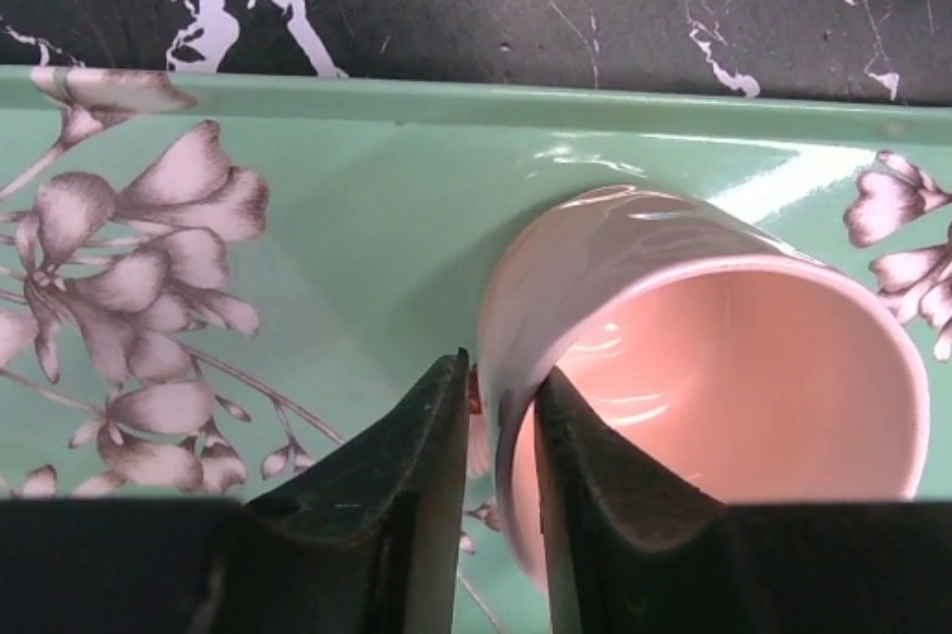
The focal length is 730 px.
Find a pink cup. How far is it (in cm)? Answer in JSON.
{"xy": [749, 365], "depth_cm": 19.5}
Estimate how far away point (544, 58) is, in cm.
20.2
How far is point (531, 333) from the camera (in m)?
0.143
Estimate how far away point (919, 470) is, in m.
0.145
